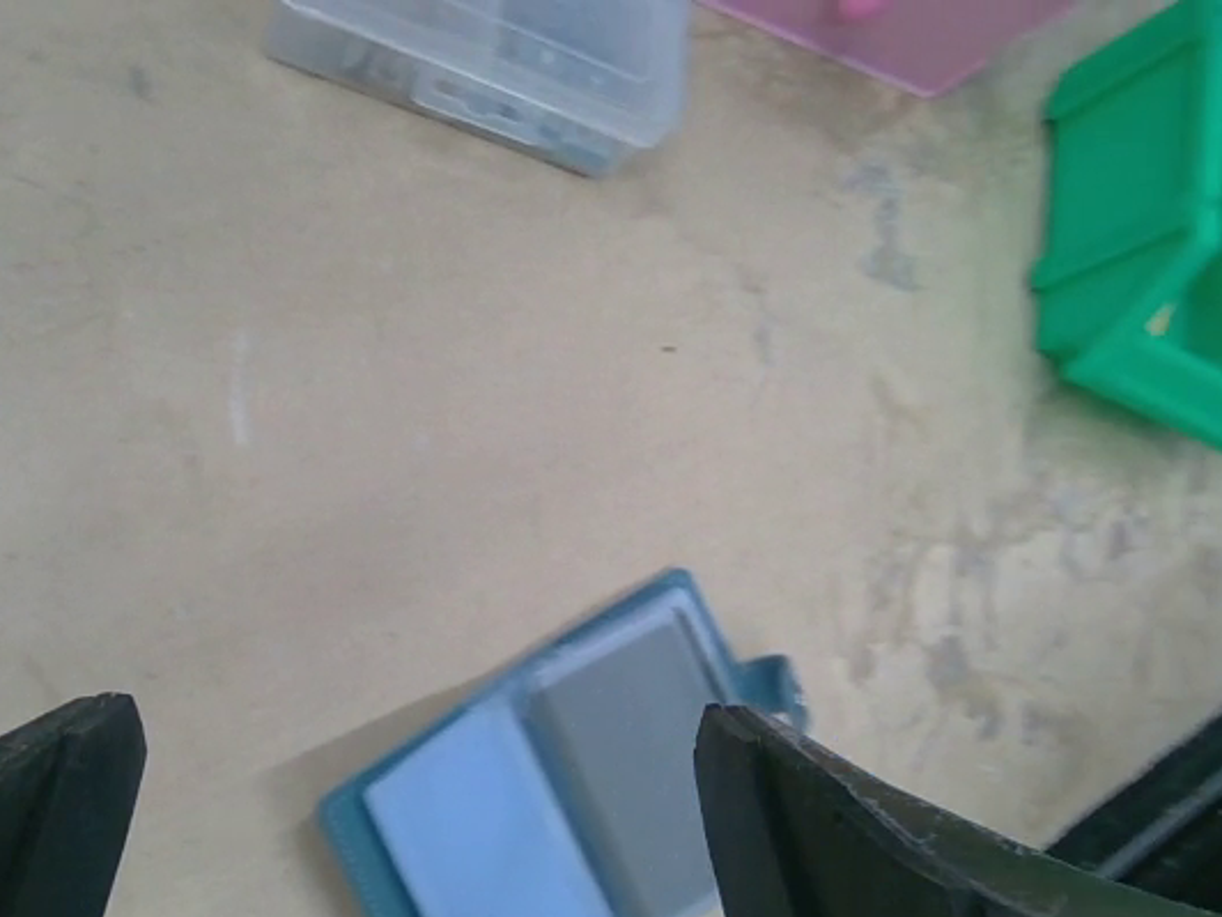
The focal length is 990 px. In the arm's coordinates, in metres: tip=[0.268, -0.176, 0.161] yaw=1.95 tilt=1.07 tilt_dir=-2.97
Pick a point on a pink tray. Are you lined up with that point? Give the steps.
Pink tray: at (929, 56)
Where the gripper would land if it went straight down: (245, 734)
Error right in the image ≈ 0.265 m
Error up in the image ≈ 0.285 m
Image right, in the arm's axes = (cos(yaw), sin(yaw)) = (cos(1.95), sin(1.95)) = (-0.370, 0.929)
Image up, in the arm's axes = (-sin(yaw), cos(yaw)) = (-0.929, -0.370)
Move = error right × image right + error up × image up = 0.265 × (-0.370, 0.929) + 0.285 × (-0.929, -0.370) = (-0.363, 0.141) m
Goal = tip + move = (0.268, -0.176) + (-0.363, 0.141) = (-0.095, -0.035) m
Distance to move = √((-0.363)² + 0.141²) = 0.389 m
Lined up (within 0.02 m)? 0.389 ≥ 0.02, so no
